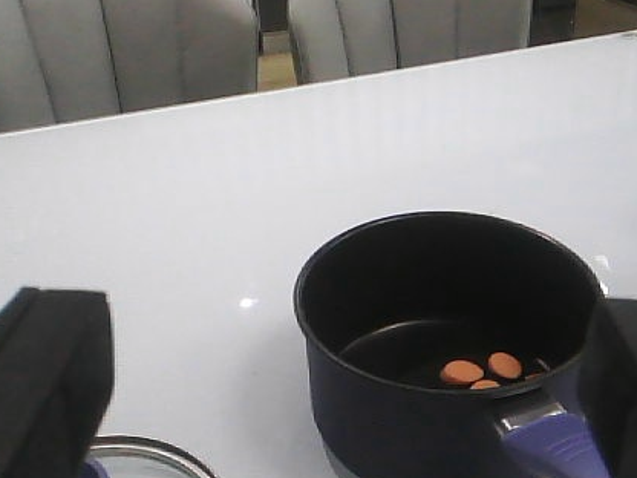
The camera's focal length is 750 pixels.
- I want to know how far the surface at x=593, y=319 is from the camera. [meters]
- approximately 0.107 meters
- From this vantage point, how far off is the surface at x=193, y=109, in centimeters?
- approximately 91.3 centimeters
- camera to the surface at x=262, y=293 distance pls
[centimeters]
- approximately 57.8 centimeters
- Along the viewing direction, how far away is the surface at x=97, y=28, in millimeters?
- approximately 1329 millimeters
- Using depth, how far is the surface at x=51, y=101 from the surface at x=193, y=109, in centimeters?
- approximately 51.1 centimeters
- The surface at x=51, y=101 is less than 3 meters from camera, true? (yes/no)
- yes
